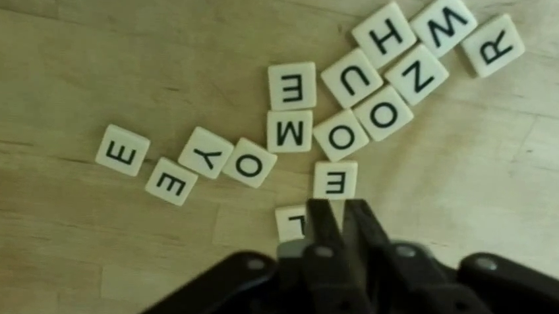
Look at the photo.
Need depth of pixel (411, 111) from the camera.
20.5 centimetres
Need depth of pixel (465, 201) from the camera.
22.8 centimetres
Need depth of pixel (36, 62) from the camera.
18.5 centimetres
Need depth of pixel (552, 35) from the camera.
19.6 centimetres
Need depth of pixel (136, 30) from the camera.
18.3 centimetres
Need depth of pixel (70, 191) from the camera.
21.2 centimetres
